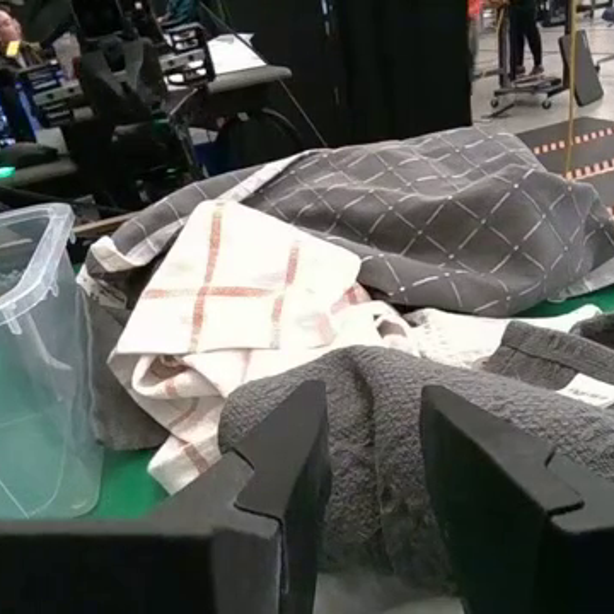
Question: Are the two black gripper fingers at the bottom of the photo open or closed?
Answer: They are open

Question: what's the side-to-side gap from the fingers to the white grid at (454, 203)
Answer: 8.5 centimeters right.

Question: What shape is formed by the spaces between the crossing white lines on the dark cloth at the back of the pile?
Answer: The crossing lines form diamond shapes.

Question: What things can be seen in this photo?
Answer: There is a pile of grey and white cloths, a clear plastic container, a green surface, black gripper fingers, and some equipment and people in the background.

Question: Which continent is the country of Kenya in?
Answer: Kenya is in Africa.

